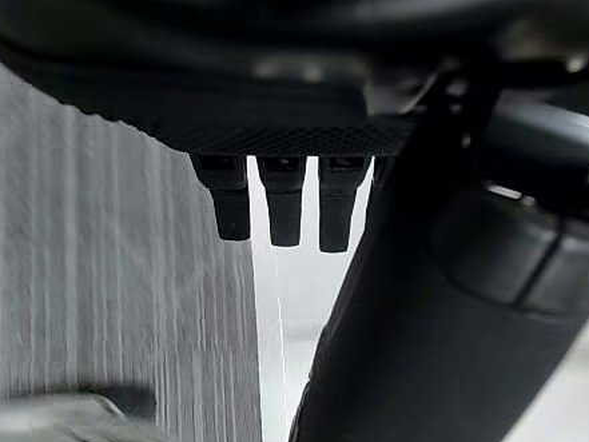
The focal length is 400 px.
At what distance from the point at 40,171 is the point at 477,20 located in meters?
0.656

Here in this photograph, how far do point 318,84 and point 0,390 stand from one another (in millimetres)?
618

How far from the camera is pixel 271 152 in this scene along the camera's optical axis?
0.077m

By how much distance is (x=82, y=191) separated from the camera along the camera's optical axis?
60.0 centimetres

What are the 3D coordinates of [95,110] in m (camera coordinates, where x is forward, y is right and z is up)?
(0.060, -0.028, 0.015)

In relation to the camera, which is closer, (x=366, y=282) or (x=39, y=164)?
(x=366, y=282)

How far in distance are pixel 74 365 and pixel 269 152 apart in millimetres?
582

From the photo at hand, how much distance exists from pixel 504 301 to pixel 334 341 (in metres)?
0.023

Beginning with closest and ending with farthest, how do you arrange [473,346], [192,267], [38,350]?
[473,346], [38,350], [192,267]

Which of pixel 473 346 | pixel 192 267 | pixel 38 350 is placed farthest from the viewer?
pixel 192 267

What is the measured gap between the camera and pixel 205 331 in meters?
0.633

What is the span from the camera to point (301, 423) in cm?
6.4

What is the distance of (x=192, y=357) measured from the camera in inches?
24.08

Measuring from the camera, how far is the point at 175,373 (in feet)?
1.945

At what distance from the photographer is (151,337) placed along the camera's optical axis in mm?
590

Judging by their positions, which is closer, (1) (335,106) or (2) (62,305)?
(1) (335,106)

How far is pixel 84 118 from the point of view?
631 mm

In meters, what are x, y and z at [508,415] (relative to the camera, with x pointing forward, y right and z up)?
(0.052, 0.030, -0.027)

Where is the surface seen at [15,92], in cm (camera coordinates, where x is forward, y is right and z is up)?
(59.2, -38.8, 17.6)

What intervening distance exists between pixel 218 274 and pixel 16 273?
10.88 inches

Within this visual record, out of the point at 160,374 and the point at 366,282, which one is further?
the point at 160,374

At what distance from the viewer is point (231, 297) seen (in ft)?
2.201

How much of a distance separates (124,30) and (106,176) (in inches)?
25.03
